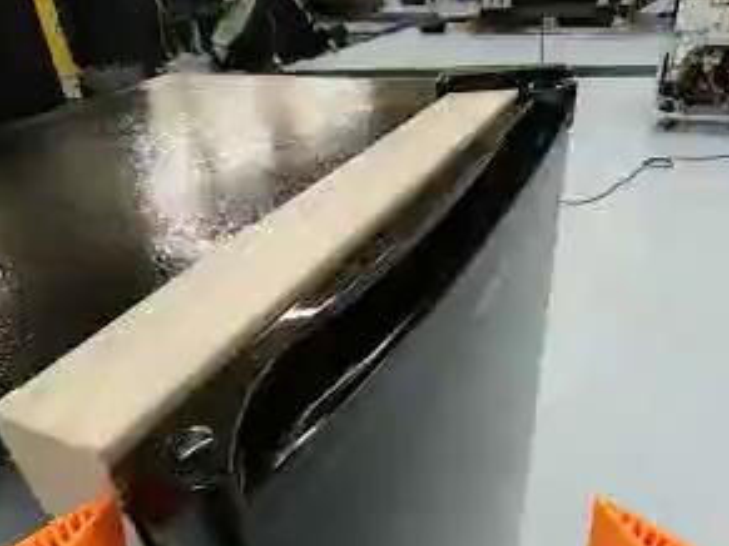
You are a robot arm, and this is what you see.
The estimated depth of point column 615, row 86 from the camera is 399 cm.
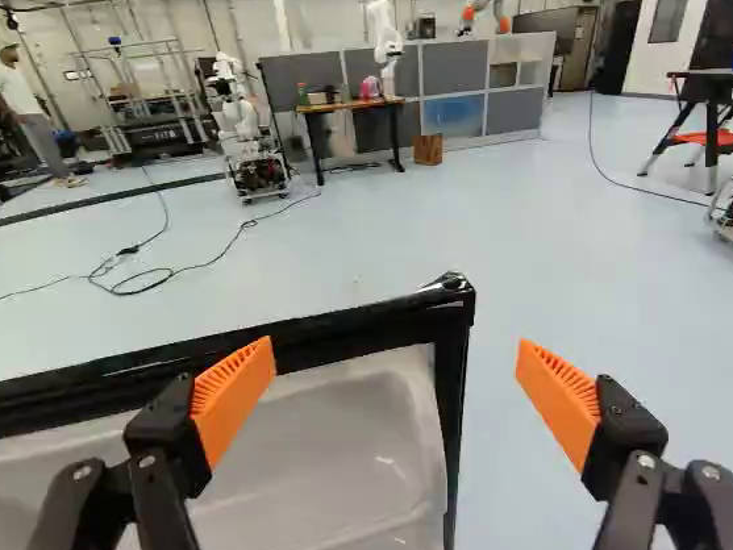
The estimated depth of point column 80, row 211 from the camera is 345 cm.
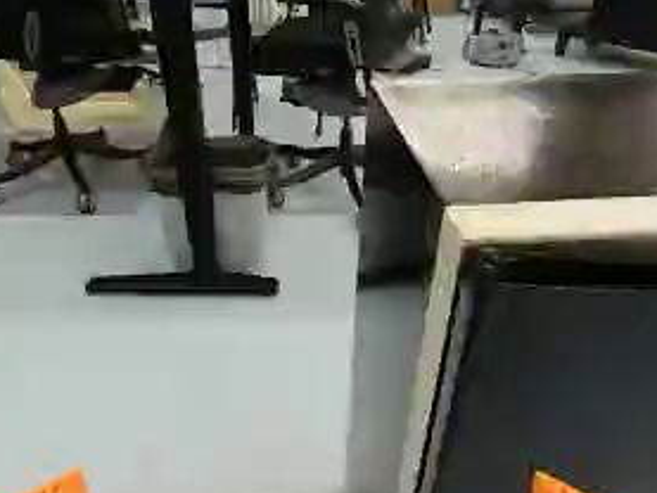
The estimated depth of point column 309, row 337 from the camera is 152 cm.
